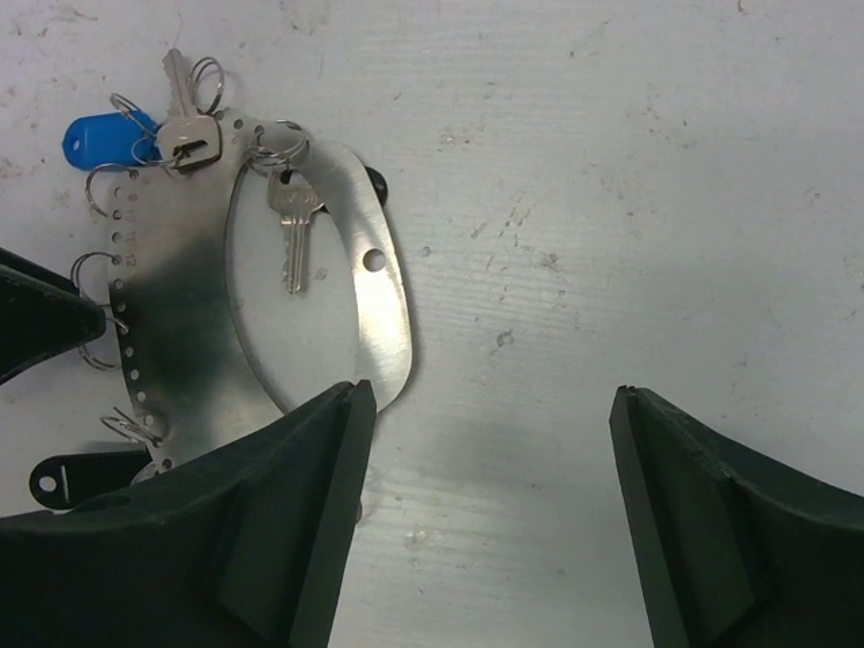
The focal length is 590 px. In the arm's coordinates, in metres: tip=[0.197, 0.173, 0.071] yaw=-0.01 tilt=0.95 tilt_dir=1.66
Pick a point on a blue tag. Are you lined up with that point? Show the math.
Blue tag: pixel (107, 141)
Where the gripper would land if it went straight down: (519, 385)
Gap right in the picture ≈ -0.170 m
Gap up in the picture ≈ 0.100 m
Picture right, in the arm's axes = (cos(yaw), sin(yaw)) = (cos(-0.01), sin(-0.01)) = (1.000, -0.010)
Picture up, in the arm's axes = (-sin(yaw), cos(yaw)) = (0.010, 1.000)
Move = gap right × picture right + gap up × picture up = -0.170 × (1.000, -0.010) + 0.100 × (0.010, 1.000) = (-0.169, 0.102) m
Goal = tip + move = (0.197, 0.173) + (-0.169, 0.102) = (0.028, 0.275) m
Length of the move = √((-0.169)² + 0.102²) = 0.197 m
Lined up (within 0.02 m)? 0.197 ≥ 0.02, so no
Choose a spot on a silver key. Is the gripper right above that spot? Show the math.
Silver key: pixel (189, 131)
Where the gripper would land if it went straight down: (519, 385)
Gap right in the picture ≈ -0.137 m
Gap up in the picture ≈ 0.105 m
Picture right, in the arm's axes = (cos(yaw), sin(yaw)) = (cos(-0.01), sin(-0.01)) = (1.000, -0.010)
Picture up, in the arm's axes = (-sin(yaw), cos(yaw)) = (0.010, 1.000)
Move = gap right × picture right + gap up × picture up = -0.137 × (1.000, -0.010) + 0.105 × (0.010, 1.000) = (-0.136, 0.106) m
Goal = tip + move = (0.197, 0.173) + (-0.136, 0.106) = (0.061, 0.279) m
Length of the move = √((-0.136)² + 0.106²) = 0.172 m
Lined up (within 0.02 m)? 0.172 ≥ 0.02, so no
